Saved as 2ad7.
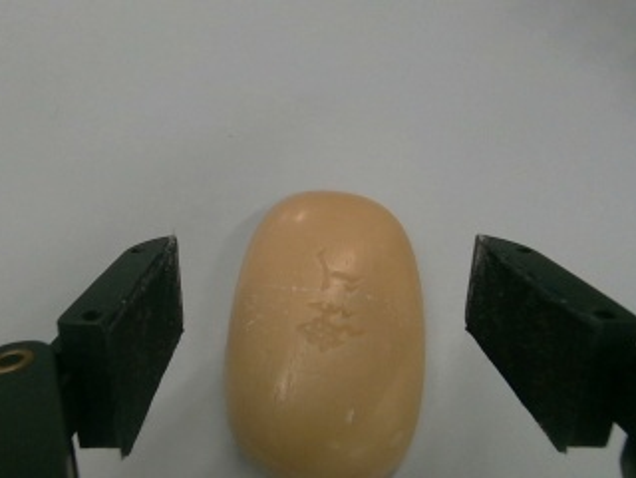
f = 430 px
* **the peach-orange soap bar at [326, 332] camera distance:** 12.3 centimetres
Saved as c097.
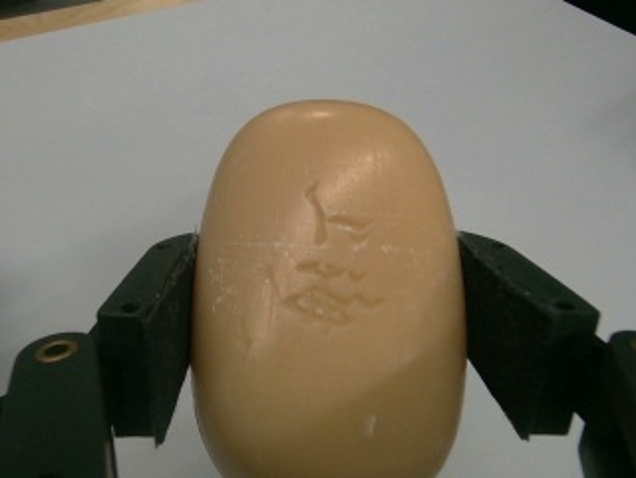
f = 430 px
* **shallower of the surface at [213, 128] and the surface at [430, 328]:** the surface at [430, 328]
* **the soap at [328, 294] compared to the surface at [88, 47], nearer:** the soap at [328, 294]
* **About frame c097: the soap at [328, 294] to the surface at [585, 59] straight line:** 44.3 centimetres
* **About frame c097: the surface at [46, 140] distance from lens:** 25.5 centimetres
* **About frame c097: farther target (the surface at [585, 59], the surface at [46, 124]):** the surface at [585, 59]
